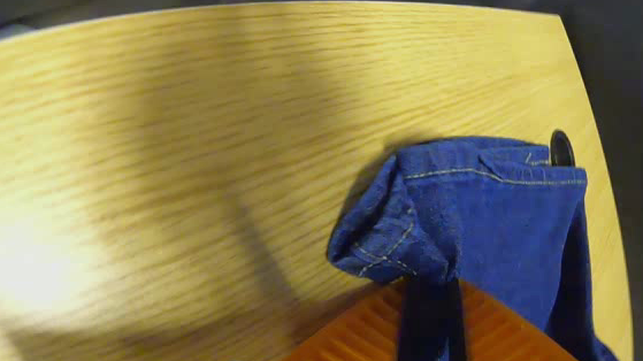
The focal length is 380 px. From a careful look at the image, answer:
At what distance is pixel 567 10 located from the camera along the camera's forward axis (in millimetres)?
286

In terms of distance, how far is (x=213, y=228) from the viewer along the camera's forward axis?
11.0 cm

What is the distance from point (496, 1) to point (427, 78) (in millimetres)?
264

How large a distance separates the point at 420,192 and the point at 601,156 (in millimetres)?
325

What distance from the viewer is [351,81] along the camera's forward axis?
0.148m

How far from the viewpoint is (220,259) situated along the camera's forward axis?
109 mm

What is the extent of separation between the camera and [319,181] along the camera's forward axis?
13.3 cm

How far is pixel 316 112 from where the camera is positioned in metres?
0.138

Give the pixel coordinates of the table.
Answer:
[162,114]

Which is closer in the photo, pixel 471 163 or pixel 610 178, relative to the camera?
pixel 471 163

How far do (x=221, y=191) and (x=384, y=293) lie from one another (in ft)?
0.222

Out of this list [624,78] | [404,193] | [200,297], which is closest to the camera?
[200,297]

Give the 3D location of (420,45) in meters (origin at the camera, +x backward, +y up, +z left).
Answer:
(-0.174, 0.080, -0.049)

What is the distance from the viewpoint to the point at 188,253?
106 mm

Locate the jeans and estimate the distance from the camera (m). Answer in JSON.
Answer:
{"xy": [484, 217], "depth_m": 0.161}

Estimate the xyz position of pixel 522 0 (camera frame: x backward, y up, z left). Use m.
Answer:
(-0.312, 0.225, -0.210)

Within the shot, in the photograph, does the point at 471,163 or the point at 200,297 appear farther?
the point at 471,163

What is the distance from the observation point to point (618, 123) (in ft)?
0.985

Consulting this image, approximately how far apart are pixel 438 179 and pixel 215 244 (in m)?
0.097
